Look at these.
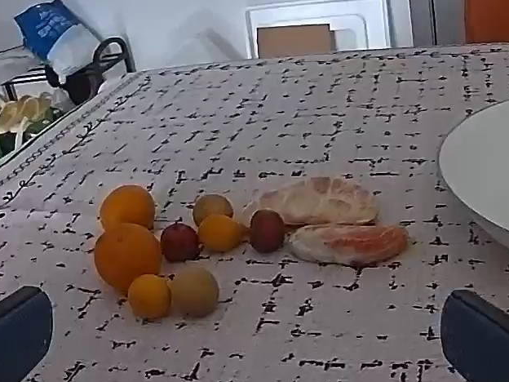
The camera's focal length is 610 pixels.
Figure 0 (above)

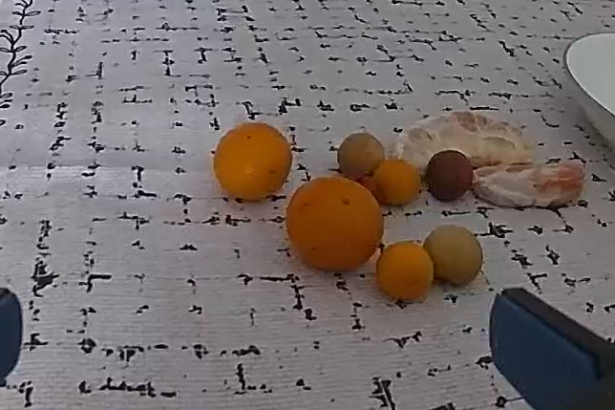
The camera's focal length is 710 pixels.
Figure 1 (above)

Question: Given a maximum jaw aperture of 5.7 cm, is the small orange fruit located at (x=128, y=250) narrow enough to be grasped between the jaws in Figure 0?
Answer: yes

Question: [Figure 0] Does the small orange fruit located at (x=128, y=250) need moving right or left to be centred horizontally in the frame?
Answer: right

